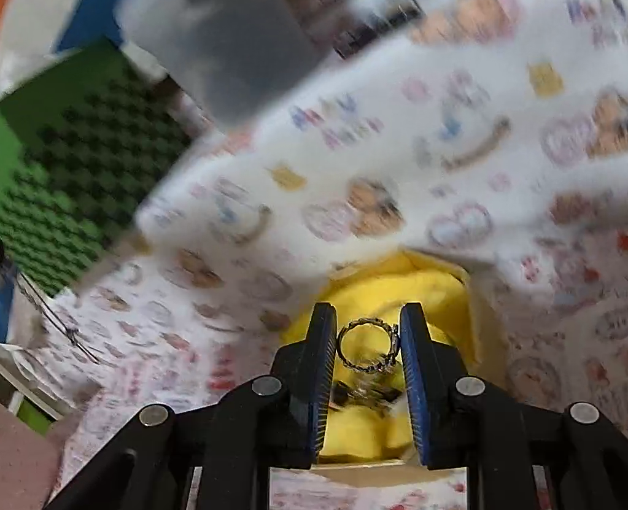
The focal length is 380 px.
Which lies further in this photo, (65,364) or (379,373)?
(65,364)

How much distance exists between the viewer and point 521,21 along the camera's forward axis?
11.0cm

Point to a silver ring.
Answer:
[366,347]

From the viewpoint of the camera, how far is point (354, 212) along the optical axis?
0.650 feet

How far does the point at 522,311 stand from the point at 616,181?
86 mm

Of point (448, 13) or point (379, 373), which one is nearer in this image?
point (448, 13)

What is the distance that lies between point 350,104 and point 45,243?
0.841 ft

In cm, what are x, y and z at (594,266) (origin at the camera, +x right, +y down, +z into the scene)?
(14.3, 1.0, 15.5)

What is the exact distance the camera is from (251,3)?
163 mm

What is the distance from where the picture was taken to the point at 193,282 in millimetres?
270

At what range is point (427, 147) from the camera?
6.32 inches

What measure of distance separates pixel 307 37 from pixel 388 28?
61 millimetres

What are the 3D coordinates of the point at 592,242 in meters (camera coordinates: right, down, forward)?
(0.149, -0.003, 0.163)

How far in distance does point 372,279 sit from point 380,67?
120 mm

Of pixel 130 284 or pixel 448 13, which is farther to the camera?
pixel 130 284

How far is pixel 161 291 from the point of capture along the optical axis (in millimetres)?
290

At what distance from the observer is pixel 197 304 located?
0.954 ft

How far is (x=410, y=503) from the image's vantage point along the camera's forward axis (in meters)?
0.14
